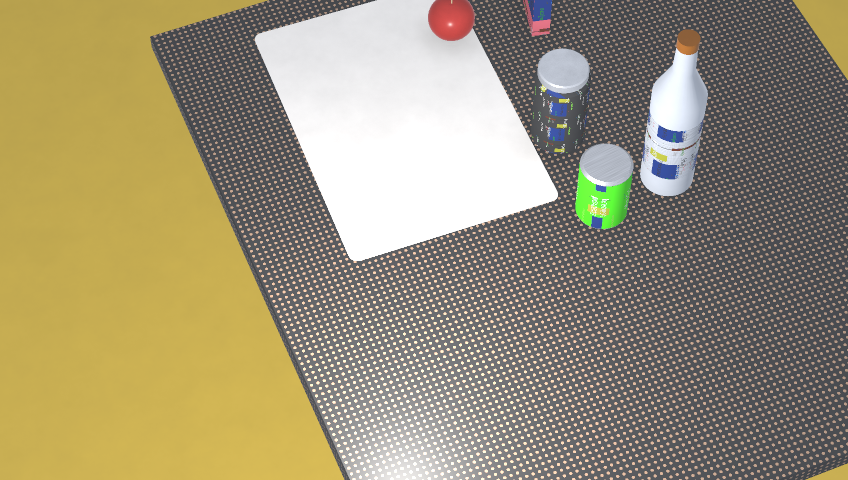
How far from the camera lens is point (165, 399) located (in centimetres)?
347.7

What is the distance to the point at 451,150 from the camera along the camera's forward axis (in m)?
2.98

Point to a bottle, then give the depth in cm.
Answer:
(675,122), 279.9 cm

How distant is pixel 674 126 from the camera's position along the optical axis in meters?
2.81

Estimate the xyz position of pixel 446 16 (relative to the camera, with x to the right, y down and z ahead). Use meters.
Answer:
(0.033, -0.332, 3.052)

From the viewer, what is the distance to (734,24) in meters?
3.12

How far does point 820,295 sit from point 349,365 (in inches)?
25.91

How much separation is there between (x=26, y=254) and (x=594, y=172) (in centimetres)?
125.6

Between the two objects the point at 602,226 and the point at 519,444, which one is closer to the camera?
the point at 519,444

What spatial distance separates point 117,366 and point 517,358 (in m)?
0.98

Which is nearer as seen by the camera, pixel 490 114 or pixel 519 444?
pixel 519 444

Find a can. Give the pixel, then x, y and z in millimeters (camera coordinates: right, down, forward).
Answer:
(604, 186), at (247, -73, 2816)

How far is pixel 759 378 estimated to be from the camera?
2762 millimetres

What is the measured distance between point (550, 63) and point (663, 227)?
0.28 m

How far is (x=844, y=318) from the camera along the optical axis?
9.244 feet

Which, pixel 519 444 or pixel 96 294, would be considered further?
pixel 96 294

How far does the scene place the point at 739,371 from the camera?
9.083 ft

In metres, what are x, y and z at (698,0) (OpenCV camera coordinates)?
(0.421, -0.367, 3.151)

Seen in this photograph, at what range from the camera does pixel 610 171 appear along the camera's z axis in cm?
282.4
